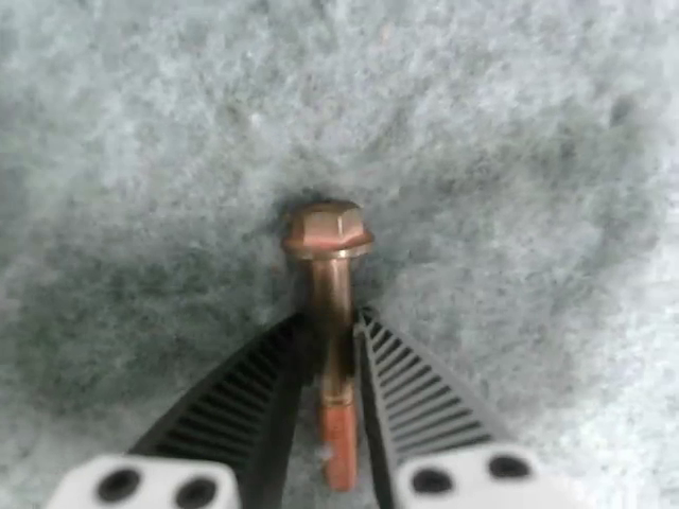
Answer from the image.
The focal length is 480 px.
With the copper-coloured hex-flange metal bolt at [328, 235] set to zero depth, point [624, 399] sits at 1.3 inches.
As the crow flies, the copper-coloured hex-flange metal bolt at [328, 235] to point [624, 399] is 3.9 inches.
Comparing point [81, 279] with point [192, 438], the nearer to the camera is point [192, 438].
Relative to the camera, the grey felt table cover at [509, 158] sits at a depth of 4.4 inches.
